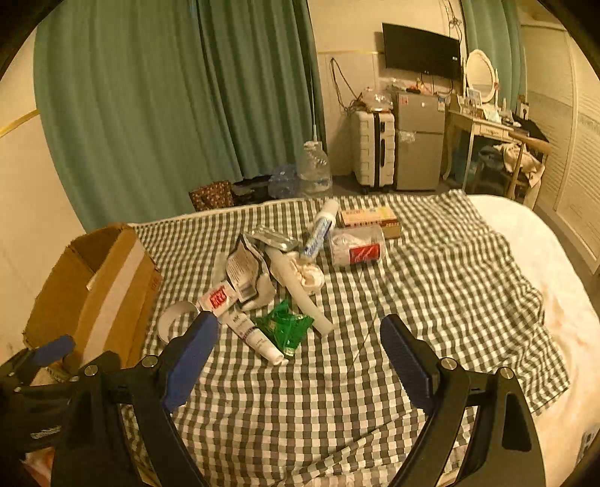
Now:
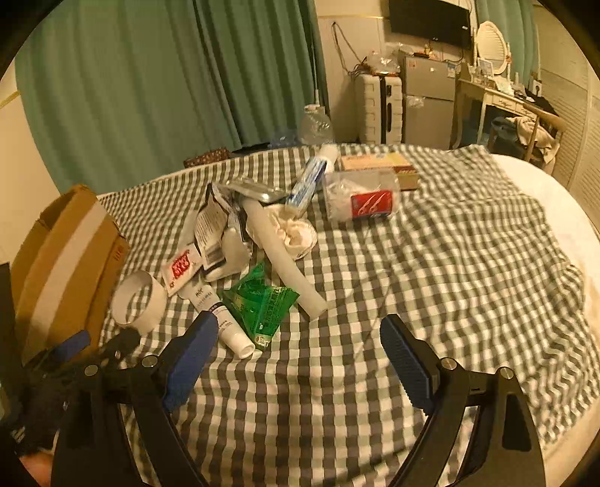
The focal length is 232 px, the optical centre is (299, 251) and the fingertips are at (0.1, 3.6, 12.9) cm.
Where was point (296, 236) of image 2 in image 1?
[310, 278]
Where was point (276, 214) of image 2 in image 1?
[294, 261]
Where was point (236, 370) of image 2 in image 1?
[272, 373]
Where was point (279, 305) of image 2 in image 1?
[301, 327]
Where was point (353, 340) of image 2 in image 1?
[352, 349]
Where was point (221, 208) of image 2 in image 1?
[252, 255]
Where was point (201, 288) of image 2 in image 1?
[238, 315]
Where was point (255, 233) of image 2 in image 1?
[278, 275]
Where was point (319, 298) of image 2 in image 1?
[327, 322]
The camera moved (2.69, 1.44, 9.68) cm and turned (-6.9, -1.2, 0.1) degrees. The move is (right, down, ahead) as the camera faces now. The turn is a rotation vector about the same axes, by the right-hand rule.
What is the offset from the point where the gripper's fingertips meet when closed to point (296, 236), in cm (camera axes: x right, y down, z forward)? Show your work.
Match in image 1: (310, 278)
Lens distortion: small
With the camera's turn undone = (310, 278) rotated by (6.9, 1.2, -0.1) degrees = (315, 250)
Disparity in x = 315 - 296 = 19 px
Pixels from centre = 315 - 299 = 16 px
Depth = (focal length × move right - pixels from centre × move ahead) / disparity = (232 × 2.69 - 16 × 9.68) / 19 = (624.08 - 154.88) / 19 = 469.2 / 19 = 24.7 cm
Right of the camera = (x - centre x) × depth / focal length = (296 - 299) × 24.7 / 232 = -0.3 cm
Down from the camera = (y - centre y) × depth / focal length = (236 - 251) × 24.7 / 232 = -1.6 cm
From the fingertips = (right, down, depth) - fingertips = (-0.3, -1.6, 24.7) - (0.1, 3.6, 12.9) = (-0.4, -5.2, 11.8) cm
Between the fingers? no
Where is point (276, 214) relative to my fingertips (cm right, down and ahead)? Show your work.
Match in image 1: (294, 261)
Lens distortion: small
With the camera's turn undone = (294, 261) rotated by (6.9, 1.2, -0.1) degrees = (299, 233)
Disparity in x = 299 - 276 = 23 px
Pixels from centre = 299 - 299 = 0 px
Depth = (focal length × move right - pixels from centre × move ahead) / disparity = (232 × 2.69 - 0 × 9.68) / 23 = (624.08 - 0) / 23 = 624.08 / 23 = 27.1 cm
Right of the camera = (x - centre x) × depth / focal length = (276 - 299) × 27.1 / 232 = -2.7 cm
Down from the camera = (y - centre y) × depth / focal length = (214 - 251) × 27.1 / 232 = -4.3 cm
From the fingertips = (right, down, depth) - fingertips = (-2.7, -4.3, 27.1) - (0.1, 3.6, 12.9) = (-2.8, -7.9, 14.2) cm
Between the fingers? no
